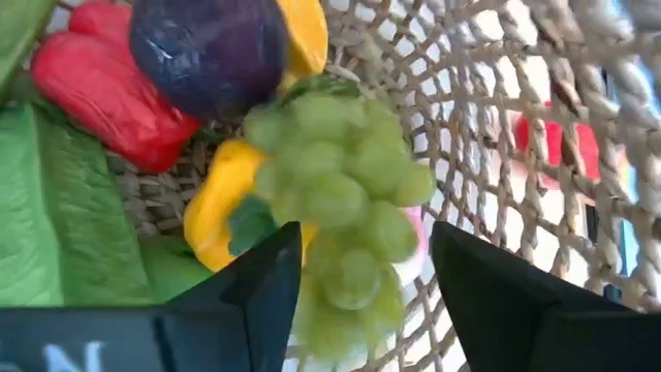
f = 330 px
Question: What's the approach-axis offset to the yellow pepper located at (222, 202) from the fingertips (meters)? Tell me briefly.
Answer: Roughly 0.027 m.

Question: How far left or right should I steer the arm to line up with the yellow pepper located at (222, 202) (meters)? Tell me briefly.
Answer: About 0.053 m left.

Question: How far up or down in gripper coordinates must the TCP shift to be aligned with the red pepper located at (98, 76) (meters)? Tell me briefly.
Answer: Go 0.050 m up.

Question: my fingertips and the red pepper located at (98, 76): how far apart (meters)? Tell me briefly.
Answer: The red pepper located at (98, 76) is 0.124 m away.

